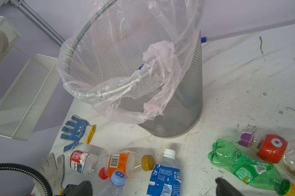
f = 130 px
Query: Measure the sideways offset of the orange-label bottle at pixel [123, 162] from the jaws.
Result: Left by 8.1 cm
Query: Measure the sideways offset of the blue-label bottle at pixel [166, 184] from the jaws.
Result: Right by 3.6 cm
Query: Measure the sideways offset of the bin at pixel [169, 89] from the jaws.
Result: Right by 2.6 cm
Query: Measure the sideways offset of the green bottle at pixel [246, 168] from the jaws.
Result: Right by 20.1 cm
Query: How far ahead of the fingertips, along the gripper's axis, is the bin at pixel [169, 89]?
Result: 11.4 cm
Query: If the gripper moves 6 cm in the direction it points, is it still short of the green bottle at pixel [246, 168], or not?
Result: Yep
Query: Tell me whether the bin at pixel [169, 89] is above or below the gripper axis in the wrist view, and how far.
Result: Up by 3.1 cm
